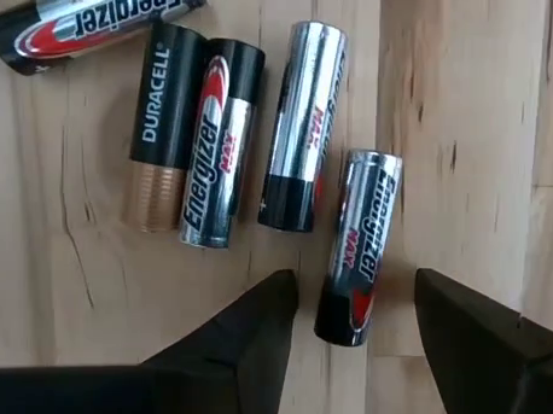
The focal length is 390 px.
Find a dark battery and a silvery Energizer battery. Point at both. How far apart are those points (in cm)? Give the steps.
Dark battery: at (174, 60), depth ≈ 8.5 cm
Silvery Energizer battery: at (372, 169), depth ≈ 8.9 cm
Offset in the image plane ≈ 4.9 cm
Depth offset = 8.9 - 8.5 = 0.4 cm
Straight-line distance = √(offset in the image plane² + depth offset²) = √(4.9² + 0.4²) = 4.9 cm
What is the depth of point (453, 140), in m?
0.097
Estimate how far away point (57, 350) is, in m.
0.101
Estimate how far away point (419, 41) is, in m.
0.094
